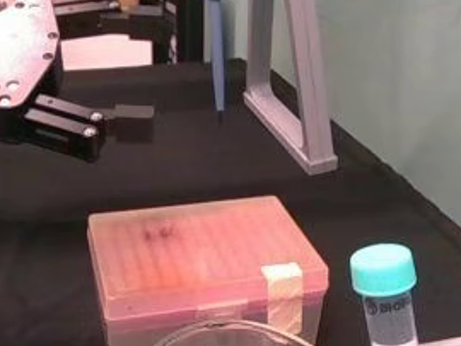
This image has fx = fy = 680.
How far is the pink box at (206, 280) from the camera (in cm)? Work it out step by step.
Actual size ≈ 11.7 cm
Edges: (100, 299), (322, 261)
Apparent size = √((322 - 100)² + (299 - 261)²) = 225 px
Distance from the camera = focal length × actual size / apparent size = 680 × 11.7 / 225 = 35.4 cm
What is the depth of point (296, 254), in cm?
36.0
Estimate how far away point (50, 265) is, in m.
0.434
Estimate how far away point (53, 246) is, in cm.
45.2
